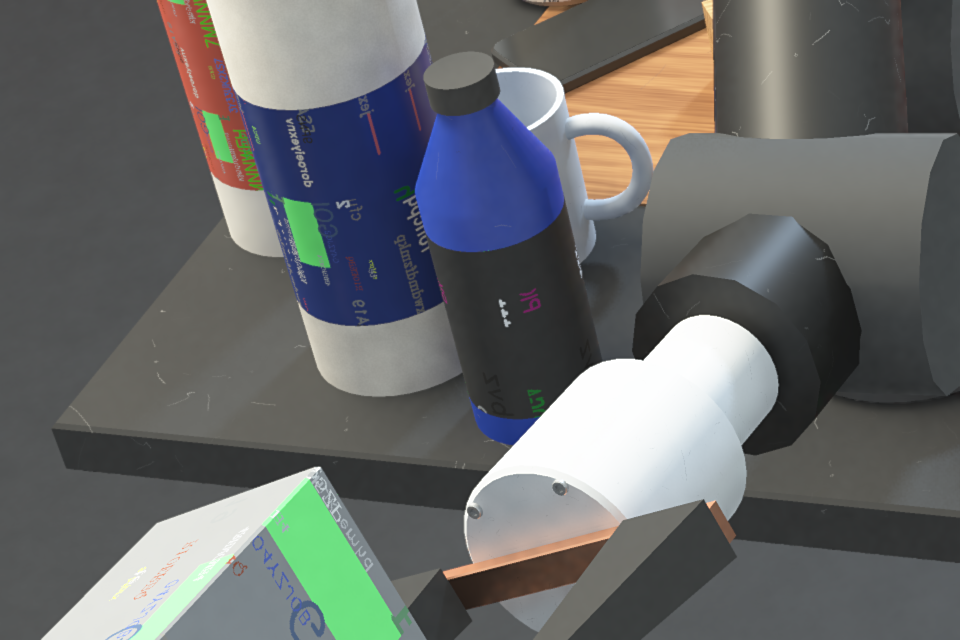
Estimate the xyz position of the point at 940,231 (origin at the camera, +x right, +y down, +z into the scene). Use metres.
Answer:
(0.149, -0.029, 0.917)

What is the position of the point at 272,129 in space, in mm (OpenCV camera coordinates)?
(-90, -83, 1231)

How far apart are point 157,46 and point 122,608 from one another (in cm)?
308.1

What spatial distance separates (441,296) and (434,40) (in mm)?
328

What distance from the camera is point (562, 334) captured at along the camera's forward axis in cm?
122.1

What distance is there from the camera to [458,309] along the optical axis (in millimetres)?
1218

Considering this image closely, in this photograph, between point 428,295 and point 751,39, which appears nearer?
point 751,39

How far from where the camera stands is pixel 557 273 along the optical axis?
1.21m

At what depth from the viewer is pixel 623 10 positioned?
1537 millimetres

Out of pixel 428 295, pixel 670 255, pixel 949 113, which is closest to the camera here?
pixel 670 255

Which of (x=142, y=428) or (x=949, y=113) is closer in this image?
(x=949, y=113)

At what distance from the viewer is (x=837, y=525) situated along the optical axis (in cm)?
117.8

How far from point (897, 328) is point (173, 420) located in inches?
19.90

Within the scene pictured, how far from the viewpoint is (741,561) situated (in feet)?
8.59

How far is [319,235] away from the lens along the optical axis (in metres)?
1.26

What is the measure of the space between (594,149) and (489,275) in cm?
25.8

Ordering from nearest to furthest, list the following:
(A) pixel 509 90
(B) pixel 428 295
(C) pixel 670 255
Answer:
(C) pixel 670 255
(B) pixel 428 295
(A) pixel 509 90

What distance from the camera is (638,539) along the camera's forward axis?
2.528 feet

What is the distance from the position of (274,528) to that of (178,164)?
9.135 feet

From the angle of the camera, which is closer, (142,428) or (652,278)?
(652,278)

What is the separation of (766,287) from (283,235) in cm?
43.4

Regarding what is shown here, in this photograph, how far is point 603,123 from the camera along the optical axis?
1324 mm

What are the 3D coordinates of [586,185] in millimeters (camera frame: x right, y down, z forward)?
(53, -67, 1413)
